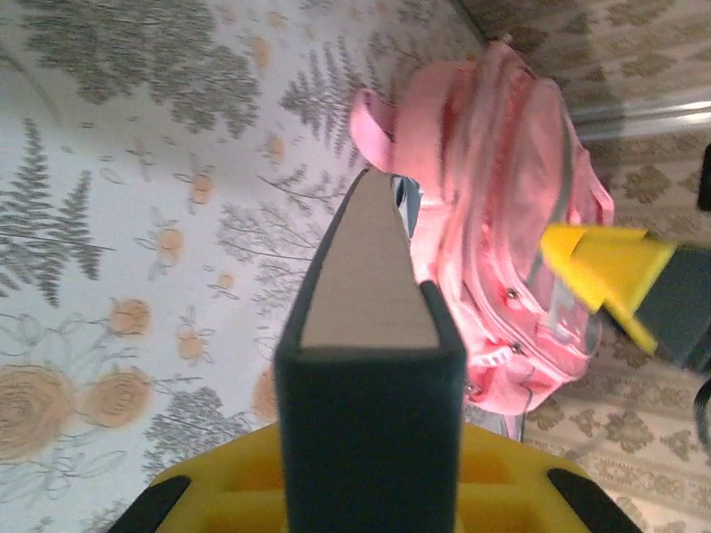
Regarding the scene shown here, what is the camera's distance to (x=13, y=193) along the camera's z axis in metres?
0.175

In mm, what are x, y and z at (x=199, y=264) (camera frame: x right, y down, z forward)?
(-87, -1, 243)

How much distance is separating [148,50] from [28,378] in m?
0.162

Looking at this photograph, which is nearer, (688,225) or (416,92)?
(416,92)

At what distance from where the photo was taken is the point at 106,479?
0.209 metres

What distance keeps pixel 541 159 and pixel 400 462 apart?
393mm

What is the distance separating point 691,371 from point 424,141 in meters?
0.220

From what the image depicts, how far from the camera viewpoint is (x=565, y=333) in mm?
449

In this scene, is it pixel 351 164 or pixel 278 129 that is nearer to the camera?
pixel 278 129

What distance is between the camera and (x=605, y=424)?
73.7 cm

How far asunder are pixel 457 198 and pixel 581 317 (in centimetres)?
25.8

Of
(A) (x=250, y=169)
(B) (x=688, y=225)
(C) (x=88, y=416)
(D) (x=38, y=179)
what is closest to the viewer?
(D) (x=38, y=179)

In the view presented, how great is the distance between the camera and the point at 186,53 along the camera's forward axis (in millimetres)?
230

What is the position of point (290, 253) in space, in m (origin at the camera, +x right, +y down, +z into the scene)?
(-0.044, -0.009, 0.298)

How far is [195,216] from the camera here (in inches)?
9.42

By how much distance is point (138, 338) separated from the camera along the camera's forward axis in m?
0.218

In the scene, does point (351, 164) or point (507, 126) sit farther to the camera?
point (507, 126)

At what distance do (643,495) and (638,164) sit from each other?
1.828 ft

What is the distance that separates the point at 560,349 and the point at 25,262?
0.444m

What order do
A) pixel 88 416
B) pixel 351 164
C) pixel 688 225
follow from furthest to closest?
pixel 688 225 → pixel 351 164 → pixel 88 416

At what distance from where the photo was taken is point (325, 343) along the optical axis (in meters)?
0.045

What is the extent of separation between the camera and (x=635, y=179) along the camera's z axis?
2.461 feet

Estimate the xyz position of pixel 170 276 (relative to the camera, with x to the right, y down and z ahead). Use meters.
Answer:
(-0.098, 0.005, 0.230)
